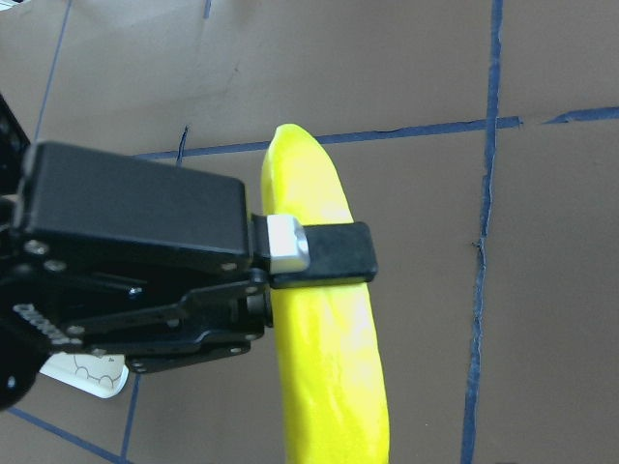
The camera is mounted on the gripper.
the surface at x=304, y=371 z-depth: 15 cm
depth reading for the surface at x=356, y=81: 48 cm
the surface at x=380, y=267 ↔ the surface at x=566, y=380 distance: 17 cm
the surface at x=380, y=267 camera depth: 43 cm
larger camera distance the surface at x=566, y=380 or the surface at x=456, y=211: the surface at x=456, y=211
